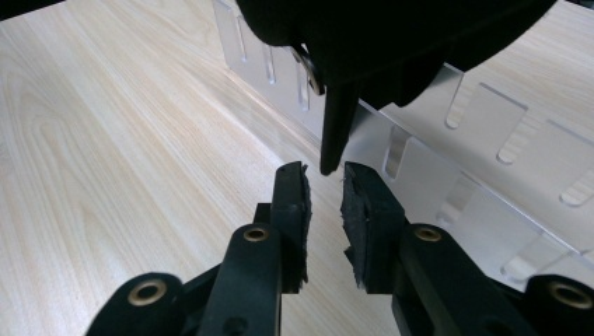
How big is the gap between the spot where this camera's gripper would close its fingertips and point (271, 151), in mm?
123

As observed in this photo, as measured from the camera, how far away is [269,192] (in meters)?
0.21

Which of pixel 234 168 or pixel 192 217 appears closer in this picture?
pixel 192 217

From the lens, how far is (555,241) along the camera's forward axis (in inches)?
4.72

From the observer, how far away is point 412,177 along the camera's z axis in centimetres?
16.6

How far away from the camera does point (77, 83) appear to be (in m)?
0.28

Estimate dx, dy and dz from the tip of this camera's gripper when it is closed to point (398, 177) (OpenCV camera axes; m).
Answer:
(0.050, -0.001, 0.063)

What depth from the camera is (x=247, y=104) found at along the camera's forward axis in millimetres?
261

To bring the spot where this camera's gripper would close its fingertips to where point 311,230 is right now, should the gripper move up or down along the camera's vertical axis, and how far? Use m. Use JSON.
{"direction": "down", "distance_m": 0.033}

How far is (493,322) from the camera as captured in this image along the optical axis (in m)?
0.05

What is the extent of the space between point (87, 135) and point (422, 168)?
249 mm

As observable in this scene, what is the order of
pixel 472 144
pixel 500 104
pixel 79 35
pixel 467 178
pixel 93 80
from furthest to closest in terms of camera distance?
pixel 79 35
pixel 93 80
pixel 472 144
pixel 500 104
pixel 467 178

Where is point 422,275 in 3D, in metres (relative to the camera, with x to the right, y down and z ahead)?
(0.025, 0.021, 0.059)

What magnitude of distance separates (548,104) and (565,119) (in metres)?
0.02

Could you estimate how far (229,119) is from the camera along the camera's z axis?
25.1 centimetres

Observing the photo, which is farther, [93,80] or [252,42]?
[93,80]

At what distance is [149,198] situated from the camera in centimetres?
20.9

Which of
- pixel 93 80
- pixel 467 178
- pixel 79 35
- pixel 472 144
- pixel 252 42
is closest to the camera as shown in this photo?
pixel 467 178

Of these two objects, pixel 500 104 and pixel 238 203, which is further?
pixel 238 203

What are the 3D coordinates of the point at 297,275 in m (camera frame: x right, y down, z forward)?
(0.000, 0.028, 0.079)

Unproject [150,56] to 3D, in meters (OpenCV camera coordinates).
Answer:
(-0.145, -0.111, 0.302)

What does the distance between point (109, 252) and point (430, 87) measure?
231mm

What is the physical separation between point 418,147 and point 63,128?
0.27 meters

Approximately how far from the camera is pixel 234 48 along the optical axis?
0.26 m

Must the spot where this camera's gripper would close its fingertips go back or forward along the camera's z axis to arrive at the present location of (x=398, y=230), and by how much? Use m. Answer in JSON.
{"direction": "back", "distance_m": 0.037}

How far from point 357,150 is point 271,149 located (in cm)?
7.0

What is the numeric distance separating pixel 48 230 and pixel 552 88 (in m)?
0.41
